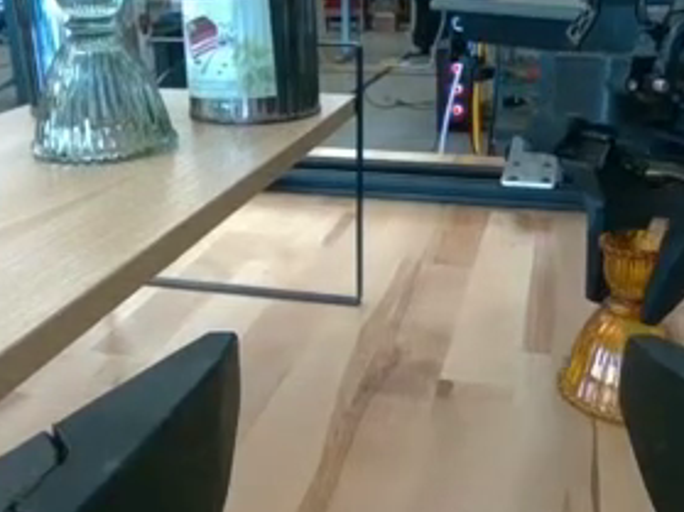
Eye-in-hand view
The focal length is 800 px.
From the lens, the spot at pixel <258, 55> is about 17.9 inches away.
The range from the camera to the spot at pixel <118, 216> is 12.3 inches.
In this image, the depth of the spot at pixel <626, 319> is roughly 16.9 inches.
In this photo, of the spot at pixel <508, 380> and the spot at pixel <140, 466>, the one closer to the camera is the spot at pixel <140, 466>.
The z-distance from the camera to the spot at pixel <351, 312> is 20.0 inches.
